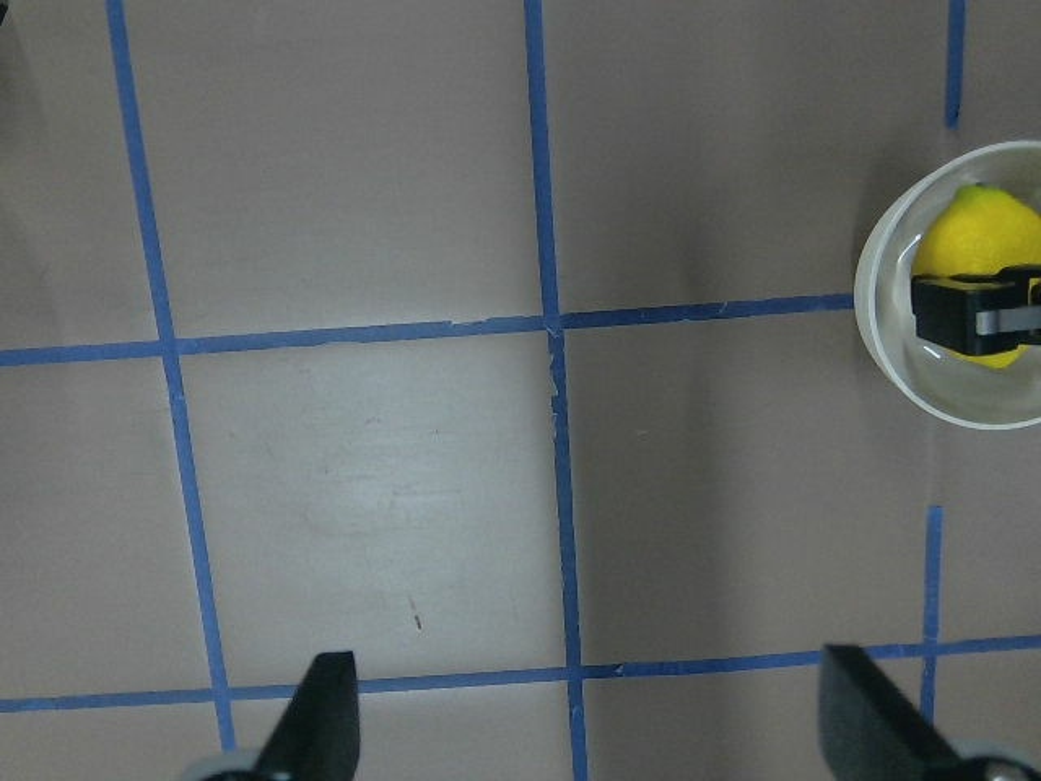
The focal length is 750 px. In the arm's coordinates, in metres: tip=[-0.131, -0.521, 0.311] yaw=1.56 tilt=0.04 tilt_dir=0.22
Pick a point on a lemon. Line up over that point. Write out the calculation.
Lemon: at (988, 231)
Spot straight below the gripper: (544, 410)
Gap right in the image ~ 0.240 m
Gap up in the image ~ 0.102 m
Image right, in the arm's axes = (cos(yaw), sin(yaw)) = (cos(1.56), sin(1.56)) = (0.011, 1.000)
Image up, in the arm's axes = (-sin(yaw), cos(yaw)) = (-1.000, 0.011)
Move = gap right * image right + gap up * image up = 0.240 * (0.011, 1.000) + 0.102 * (-1.000, 0.011) = (-0.099, 0.241) m
Goal = tip + move = (-0.131, -0.521) + (-0.099, 0.241) = (-0.230, -0.280) m
Distance to move = sqrt((-0.099)**2 + 0.241**2) = 0.261 m
Lined up before the move (within 0.02 m)? 0.261 >= 0.02, so no
